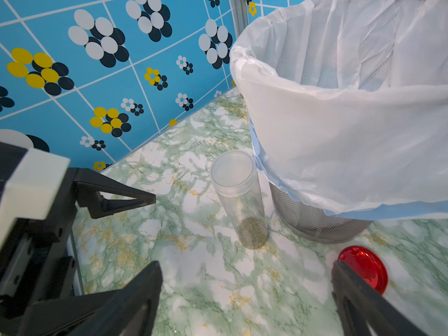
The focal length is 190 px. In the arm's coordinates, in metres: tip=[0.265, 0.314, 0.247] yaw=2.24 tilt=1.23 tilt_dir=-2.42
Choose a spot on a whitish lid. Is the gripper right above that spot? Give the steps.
Whitish lid: pixel (234, 173)
Spot straight below the gripper: (265, 326)
Offset right in the picture ≈ -0.018 m
Offset up in the picture ≈ 0.111 m
Picture right, in the arm's axes = (cos(yaw), sin(yaw)) = (cos(2.24), sin(2.24)) = (-0.620, 0.784)
Picture up, in the arm's axes = (-sin(yaw), cos(yaw)) = (-0.784, -0.620)
Move = offset right · picture right + offset up · picture up = -0.018 · (-0.620, 0.784) + 0.111 · (-0.784, -0.620) = (-0.076, -0.083) m
Goal = tip + move = (0.265, 0.314) + (-0.076, -0.083) = (0.189, 0.231) m
Length of the move = √((-0.076)² + (-0.083)²) = 0.113 m
Lined up (within 0.02 m)? 0.113 ≥ 0.02, so no
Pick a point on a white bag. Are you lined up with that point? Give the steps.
White bag: pixel (368, 82)
Spot straight below the gripper: (265, 326)
Offset right in the picture ≈ 0.183 m
Offset up in the picture ≈ 0.254 m
Picture right, in the arm's axes = (cos(yaw), sin(yaw)) = (cos(2.24), sin(2.24)) = (-0.620, 0.784)
Picture up, in the arm's axes = (-sin(yaw), cos(yaw)) = (-0.784, -0.620)
Move = offset right · picture right + offset up · picture up = 0.183 · (-0.620, 0.784) + 0.254 · (-0.784, -0.620) = (-0.313, -0.014) m
Goal = tip + move = (0.265, 0.314) + (-0.313, -0.014) = (-0.048, 0.300) m
Length of the move = √((-0.313)² + (-0.014)²) = 0.313 m
Lined up (within 0.02 m)? 0.313 ≥ 0.02, so no
